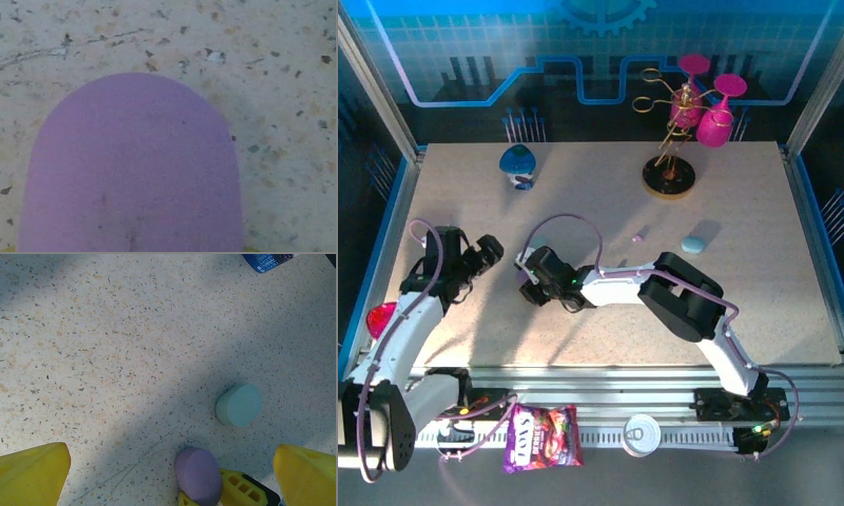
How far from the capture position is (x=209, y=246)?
7.6 centimetres

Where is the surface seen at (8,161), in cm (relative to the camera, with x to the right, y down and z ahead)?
(-4.0, 0.9, 10.6)

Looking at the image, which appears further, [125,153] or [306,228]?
[306,228]

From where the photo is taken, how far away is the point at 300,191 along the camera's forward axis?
0.105 metres

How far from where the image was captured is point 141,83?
0.085 meters

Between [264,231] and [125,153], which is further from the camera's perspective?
[264,231]

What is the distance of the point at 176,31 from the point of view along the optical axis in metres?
0.117

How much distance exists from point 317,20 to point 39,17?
2.94 inches

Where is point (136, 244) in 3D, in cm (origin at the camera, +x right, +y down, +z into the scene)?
(-0.5, 2.0, 7.4)

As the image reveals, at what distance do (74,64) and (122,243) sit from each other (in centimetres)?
5.7

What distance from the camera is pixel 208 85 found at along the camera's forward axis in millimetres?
113

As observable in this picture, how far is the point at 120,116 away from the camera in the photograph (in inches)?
3.21

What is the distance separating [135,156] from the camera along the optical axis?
0.259ft

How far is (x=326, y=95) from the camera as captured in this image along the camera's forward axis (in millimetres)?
112

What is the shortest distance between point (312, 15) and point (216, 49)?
0.089ft

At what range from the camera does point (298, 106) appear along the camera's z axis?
111mm

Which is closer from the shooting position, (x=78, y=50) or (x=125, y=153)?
(x=125, y=153)

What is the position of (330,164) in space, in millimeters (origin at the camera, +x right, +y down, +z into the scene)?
(38, 9, 107)

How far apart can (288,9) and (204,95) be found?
33 millimetres

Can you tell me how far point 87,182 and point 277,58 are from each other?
0.206ft

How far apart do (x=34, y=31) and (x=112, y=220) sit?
65mm
